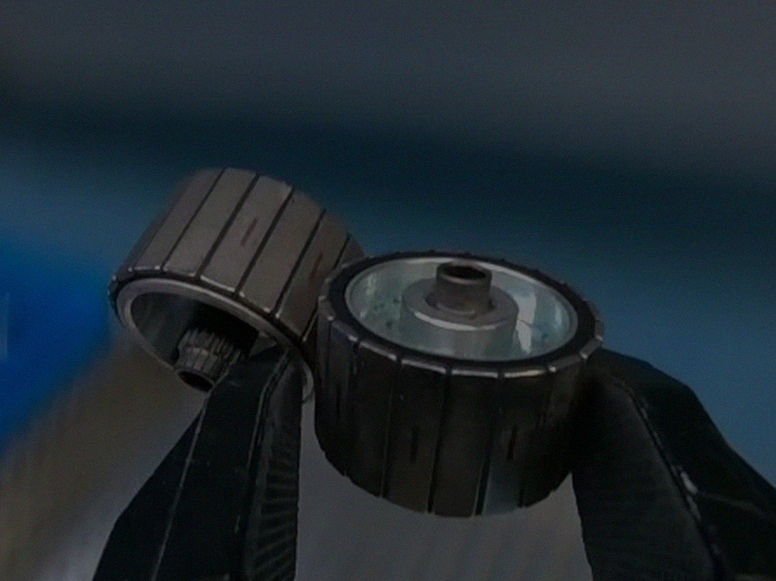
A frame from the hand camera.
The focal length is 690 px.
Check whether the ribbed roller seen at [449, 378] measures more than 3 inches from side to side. no
